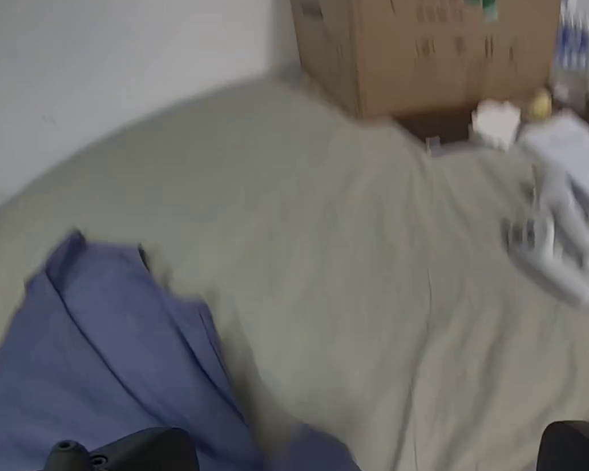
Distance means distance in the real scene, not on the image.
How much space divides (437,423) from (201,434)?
210 mm

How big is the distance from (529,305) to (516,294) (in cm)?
2.0

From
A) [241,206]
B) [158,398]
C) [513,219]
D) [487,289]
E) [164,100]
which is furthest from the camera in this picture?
[164,100]

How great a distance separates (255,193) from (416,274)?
28.6 cm

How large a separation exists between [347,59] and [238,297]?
49.7 cm

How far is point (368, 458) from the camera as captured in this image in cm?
22.2

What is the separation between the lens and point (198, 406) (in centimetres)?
26.6

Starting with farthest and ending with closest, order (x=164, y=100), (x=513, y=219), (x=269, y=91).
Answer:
(x=164, y=100) > (x=269, y=91) > (x=513, y=219)

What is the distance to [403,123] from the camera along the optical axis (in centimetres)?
60.7

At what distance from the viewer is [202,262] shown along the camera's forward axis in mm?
432

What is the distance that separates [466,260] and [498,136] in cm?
33.3

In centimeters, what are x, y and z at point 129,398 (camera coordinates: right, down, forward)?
(-18.4, 16.2, 29.3)

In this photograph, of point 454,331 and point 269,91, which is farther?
point 269,91

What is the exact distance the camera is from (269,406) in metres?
0.277

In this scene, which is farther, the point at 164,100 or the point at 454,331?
the point at 164,100

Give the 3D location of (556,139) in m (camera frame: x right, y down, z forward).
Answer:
(0.484, -0.207, 0.467)

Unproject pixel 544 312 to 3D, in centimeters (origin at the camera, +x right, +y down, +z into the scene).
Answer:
(26.8, 7.8, 27.2)

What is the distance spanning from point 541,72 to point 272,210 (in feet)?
2.439

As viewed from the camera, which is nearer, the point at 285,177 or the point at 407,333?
the point at 407,333

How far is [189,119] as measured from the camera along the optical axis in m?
0.873

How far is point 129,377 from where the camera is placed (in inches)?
12.25

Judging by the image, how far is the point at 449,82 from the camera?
59.4 cm

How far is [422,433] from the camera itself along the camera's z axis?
22.5cm
